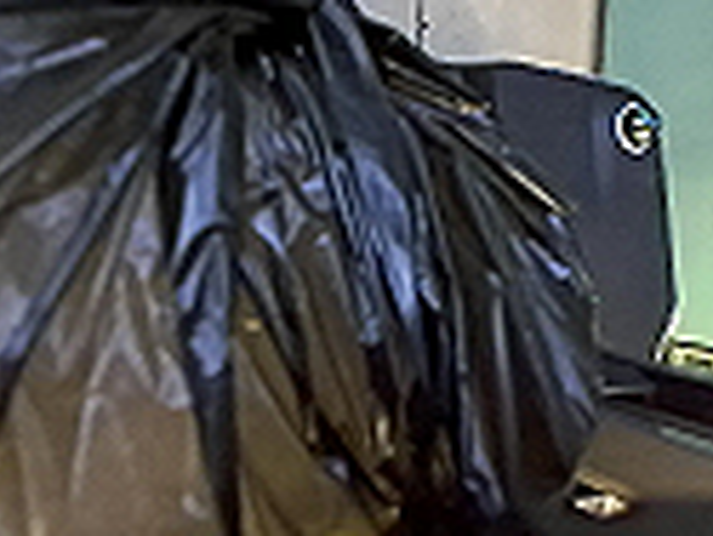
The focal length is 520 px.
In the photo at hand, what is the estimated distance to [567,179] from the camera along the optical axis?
545 millimetres

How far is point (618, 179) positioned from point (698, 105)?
272mm

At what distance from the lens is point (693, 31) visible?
0.734 meters

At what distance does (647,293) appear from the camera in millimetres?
569

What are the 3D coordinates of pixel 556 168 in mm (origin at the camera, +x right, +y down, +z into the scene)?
(207, -104, 542)

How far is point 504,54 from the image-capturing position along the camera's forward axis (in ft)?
2.761

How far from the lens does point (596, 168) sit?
560 mm

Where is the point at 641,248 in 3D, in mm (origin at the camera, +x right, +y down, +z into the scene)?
(313, -22, 574)

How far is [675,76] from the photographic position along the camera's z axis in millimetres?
755

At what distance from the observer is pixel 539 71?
1.777 ft

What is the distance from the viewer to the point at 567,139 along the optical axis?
548 millimetres

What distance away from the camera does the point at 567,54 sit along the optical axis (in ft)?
2.888

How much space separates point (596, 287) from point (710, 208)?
29.6 cm

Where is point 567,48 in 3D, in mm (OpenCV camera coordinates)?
(356, -372, 880)
